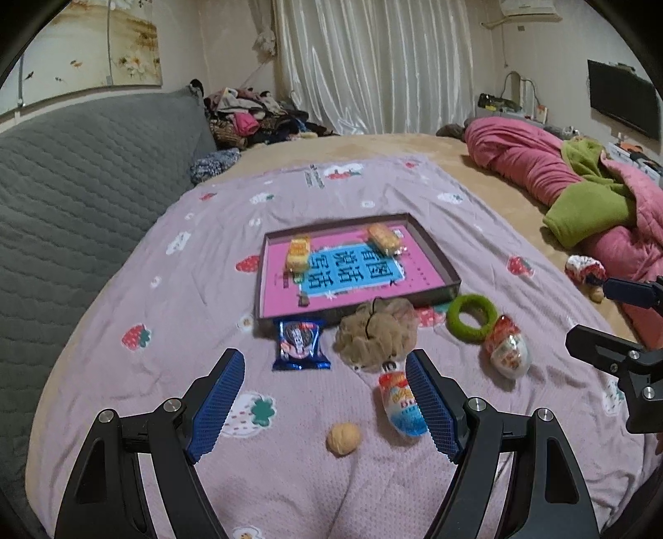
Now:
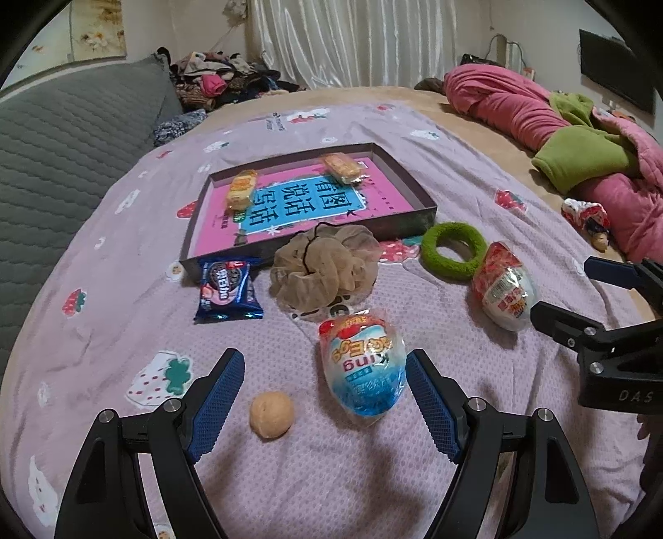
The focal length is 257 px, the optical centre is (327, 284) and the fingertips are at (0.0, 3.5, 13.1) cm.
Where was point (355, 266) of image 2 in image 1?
[403, 335]
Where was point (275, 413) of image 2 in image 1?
[350, 437]
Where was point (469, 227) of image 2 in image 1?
[485, 298]
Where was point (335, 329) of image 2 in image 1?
[393, 381]
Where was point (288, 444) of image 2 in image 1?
[357, 457]
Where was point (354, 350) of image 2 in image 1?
[408, 395]
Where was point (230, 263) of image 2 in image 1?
[302, 324]
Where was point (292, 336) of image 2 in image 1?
[355, 383]
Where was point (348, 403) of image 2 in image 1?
[402, 428]
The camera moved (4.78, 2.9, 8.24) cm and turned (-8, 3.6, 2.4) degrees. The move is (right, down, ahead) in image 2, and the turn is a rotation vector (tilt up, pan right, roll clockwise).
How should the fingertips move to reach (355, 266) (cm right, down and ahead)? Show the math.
Match in image 1: (403, 335)
Lens distortion: too large to triangulate
Estimated depth ≈ 20.9 cm
Right of the camera = (x - centre x) × depth / focal length = (355 - 327) × 20.9 / 257 = 2.3 cm
Down from the camera = (y - centre y) × depth / focal length = (266 - 284) × 20.9 / 257 = -1.5 cm
Offset = (right, down, depth) - fingertips = (2.3, -1.5, 20.9) - (0.0, 3.5, 13.1) = (2.3, -5.0, 7.8) cm
Would closing now pinch that exact spot? no
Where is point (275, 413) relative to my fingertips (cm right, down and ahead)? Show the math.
Match in image 1: (350, 437)
Lens distortion: too large to triangulate
Estimated depth ≈ 15.3 cm
Right of the camera ≈ -3.5 cm
Down from the camera ≈ 8.6 cm
Offset = (right, down, depth) - fingertips = (-3.5, 8.6, 15.3) - (0.0, 3.5, 13.1) = (-3.5, 5.1, 2.2) cm
Would closing now pinch that exact spot? no
